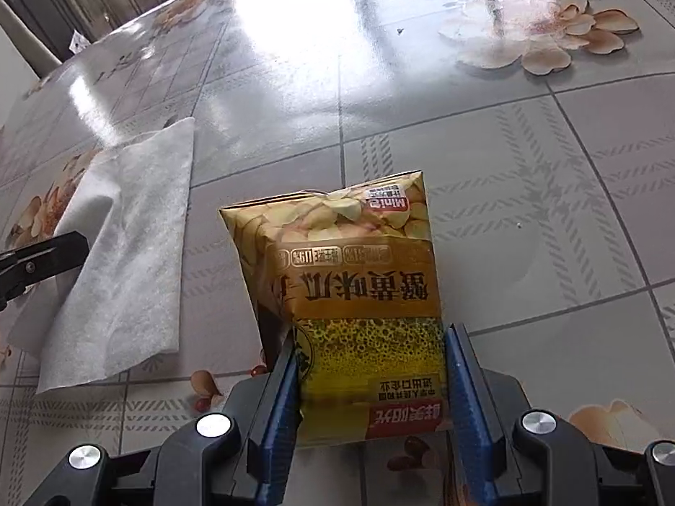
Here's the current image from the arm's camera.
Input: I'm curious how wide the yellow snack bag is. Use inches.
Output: Roughly 2.0 inches
